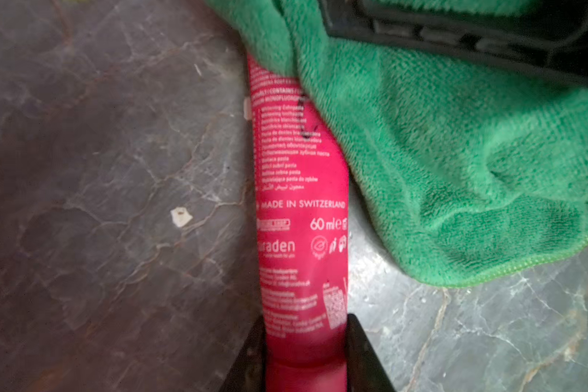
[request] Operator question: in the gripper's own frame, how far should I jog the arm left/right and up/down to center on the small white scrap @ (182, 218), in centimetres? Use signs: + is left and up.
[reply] +4.8, +3.6
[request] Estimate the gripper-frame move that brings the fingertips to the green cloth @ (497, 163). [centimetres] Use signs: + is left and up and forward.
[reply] -6.5, +5.7, +1.6
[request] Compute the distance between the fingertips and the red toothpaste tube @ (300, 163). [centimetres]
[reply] 6.0
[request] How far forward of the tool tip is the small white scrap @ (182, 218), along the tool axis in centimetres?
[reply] 1.7
